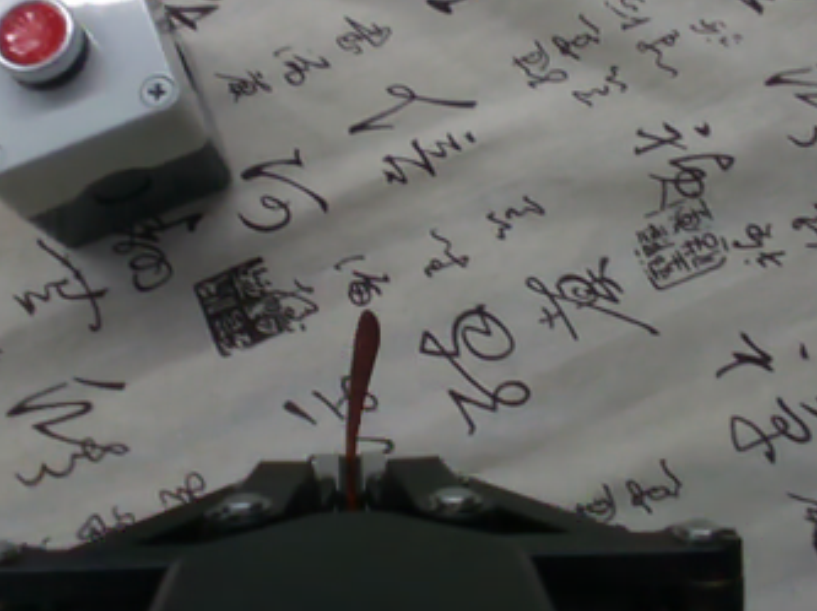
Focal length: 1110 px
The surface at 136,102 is 8.0 cm above the table.
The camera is 40.4 cm above the table.
